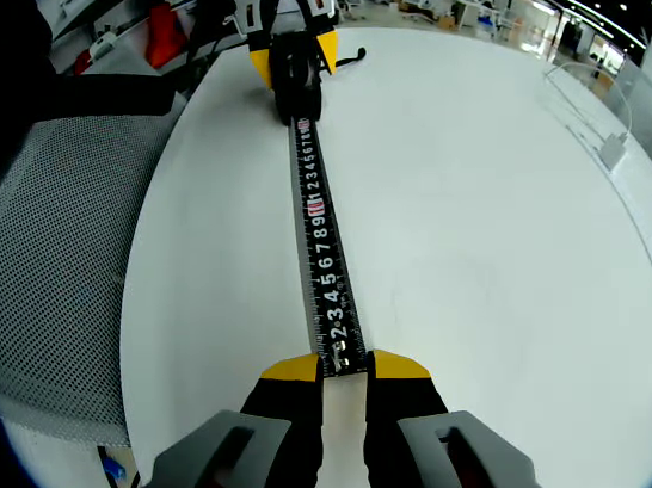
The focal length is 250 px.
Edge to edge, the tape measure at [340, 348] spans 27 mm.
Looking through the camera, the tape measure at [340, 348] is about 118 mm away.
